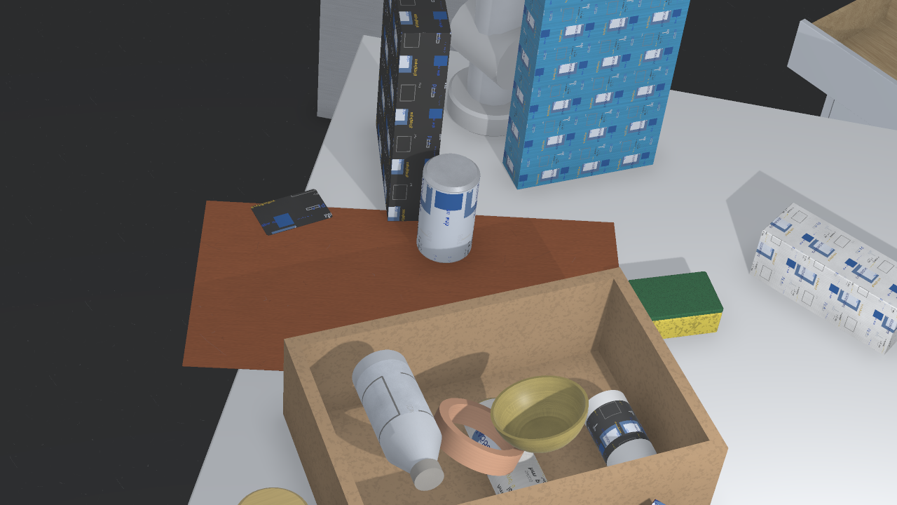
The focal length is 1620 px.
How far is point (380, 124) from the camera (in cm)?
203.1
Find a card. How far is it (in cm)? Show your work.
Location: (291, 212)
Edges: (259, 221), (323, 202)
Span in the image = √((323 − 259)² + (221 − 202)²) = 67 px
Physical span ≈ 8.3 cm
Depth = focal length × physical span / span in the image = 1620 × 8.3 / 67 = 200.7 cm
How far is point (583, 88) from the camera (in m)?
1.936
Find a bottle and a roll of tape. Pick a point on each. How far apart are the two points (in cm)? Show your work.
Bottle: pixel (400, 416), depth ≈ 156.6 cm
Roll of tape: pixel (469, 447), depth ≈ 157.7 cm
Gap across the image ≈ 7.4 cm
Depth gap = 157.7 − 156.6 = 1.1 cm
Total distance = √(gap across the image² + depth gap²) = √(7.4² + 1.1²) = 7.5 cm
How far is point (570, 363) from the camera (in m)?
1.819
